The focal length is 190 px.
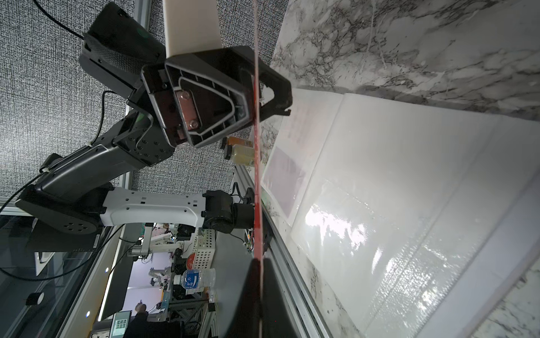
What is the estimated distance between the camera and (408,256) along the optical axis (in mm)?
185

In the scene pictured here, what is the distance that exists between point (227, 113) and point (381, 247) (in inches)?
8.24

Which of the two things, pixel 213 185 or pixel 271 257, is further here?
pixel 213 185

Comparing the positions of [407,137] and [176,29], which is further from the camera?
[407,137]

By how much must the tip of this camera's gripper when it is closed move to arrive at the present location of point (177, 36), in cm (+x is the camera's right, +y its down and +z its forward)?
(-6.4, -13.8, 4.5)

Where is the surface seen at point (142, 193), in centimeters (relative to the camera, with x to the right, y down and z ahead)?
(-26.2, 6.0, 41.0)

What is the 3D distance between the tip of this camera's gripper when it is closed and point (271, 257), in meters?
0.371

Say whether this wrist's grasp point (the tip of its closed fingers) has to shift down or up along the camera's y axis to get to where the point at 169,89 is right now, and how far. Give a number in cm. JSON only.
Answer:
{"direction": "up", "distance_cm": 10.7}

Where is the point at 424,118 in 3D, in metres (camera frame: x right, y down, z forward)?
(0.166, -0.043, 0.193)

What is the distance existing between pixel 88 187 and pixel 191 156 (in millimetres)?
428

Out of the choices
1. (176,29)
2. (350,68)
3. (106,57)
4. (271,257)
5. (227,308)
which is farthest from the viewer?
(227,308)

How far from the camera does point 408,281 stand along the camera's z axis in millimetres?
183

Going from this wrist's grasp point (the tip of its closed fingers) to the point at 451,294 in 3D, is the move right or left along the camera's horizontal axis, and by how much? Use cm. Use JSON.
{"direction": "right", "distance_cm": 15.6}

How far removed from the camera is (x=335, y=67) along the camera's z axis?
351 mm

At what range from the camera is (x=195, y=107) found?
0.144 metres

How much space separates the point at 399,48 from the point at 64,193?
537 millimetres

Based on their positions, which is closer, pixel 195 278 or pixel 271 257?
pixel 271 257

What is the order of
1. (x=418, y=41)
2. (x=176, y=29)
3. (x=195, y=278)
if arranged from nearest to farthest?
1. (x=176, y=29)
2. (x=418, y=41)
3. (x=195, y=278)

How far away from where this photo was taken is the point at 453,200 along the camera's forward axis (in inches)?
6.41

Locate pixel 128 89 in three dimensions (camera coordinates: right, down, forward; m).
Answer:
(-0.144, -0.074, 0.203)

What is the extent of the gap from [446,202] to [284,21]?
2.131 feet

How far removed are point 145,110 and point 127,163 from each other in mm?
97

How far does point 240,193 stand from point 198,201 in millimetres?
206

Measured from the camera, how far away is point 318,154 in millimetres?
328

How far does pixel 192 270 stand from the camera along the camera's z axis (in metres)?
0.800

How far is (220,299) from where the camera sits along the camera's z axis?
0.721 metres

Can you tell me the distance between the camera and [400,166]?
0.666ft
